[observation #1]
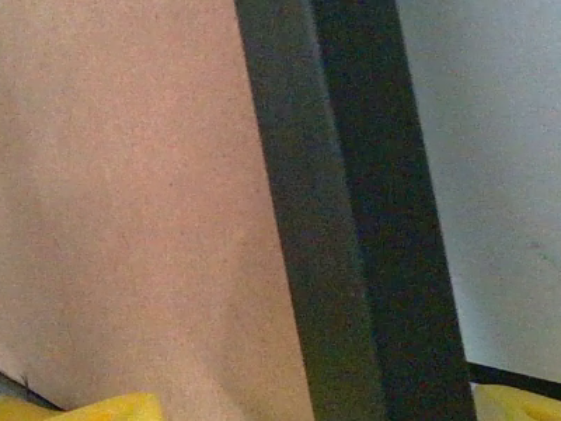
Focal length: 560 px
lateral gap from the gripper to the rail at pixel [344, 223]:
Right 0.4 centimeters.
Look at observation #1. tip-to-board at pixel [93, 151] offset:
Left 7.0 centimeters, then up 1.0 centimeters, then forward 10.1 centimeters.
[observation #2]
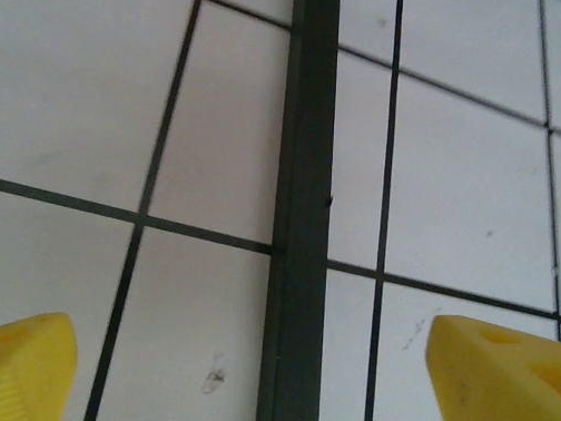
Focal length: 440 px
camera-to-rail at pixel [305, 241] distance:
16.7 centimeters.
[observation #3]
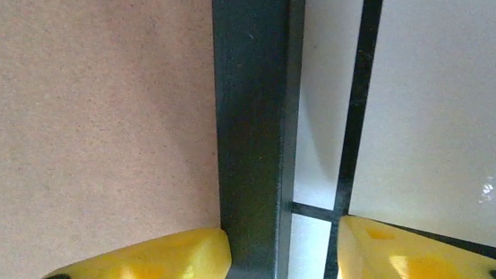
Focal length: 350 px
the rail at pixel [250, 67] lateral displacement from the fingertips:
Left 0.6 centimeters.
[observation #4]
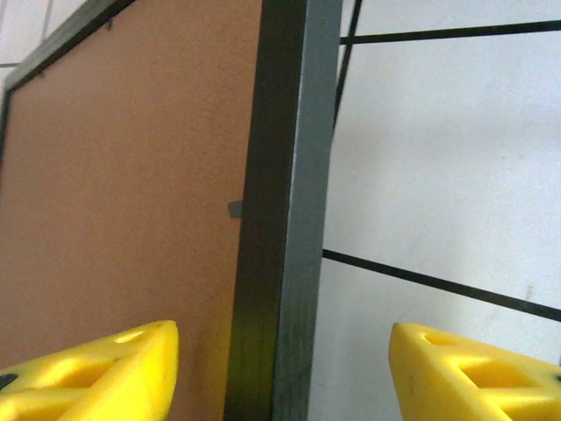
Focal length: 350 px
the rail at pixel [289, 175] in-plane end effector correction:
Right 0.1 centimeters, then up 4.5 centimeters.
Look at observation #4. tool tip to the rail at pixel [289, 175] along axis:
0.6 centimeters.
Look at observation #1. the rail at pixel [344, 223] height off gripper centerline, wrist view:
Up 3.7 centimeters.
